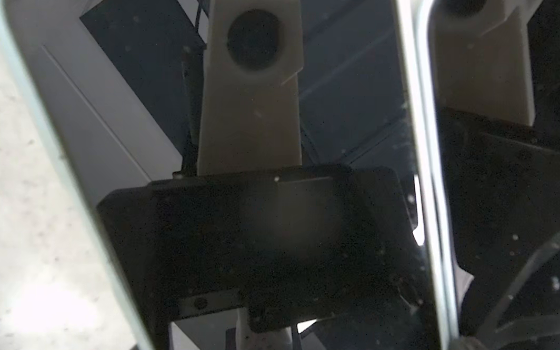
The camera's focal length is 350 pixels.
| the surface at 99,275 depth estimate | 9 cm. |
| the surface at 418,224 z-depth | 8 cm. |
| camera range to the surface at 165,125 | 8 cm. |
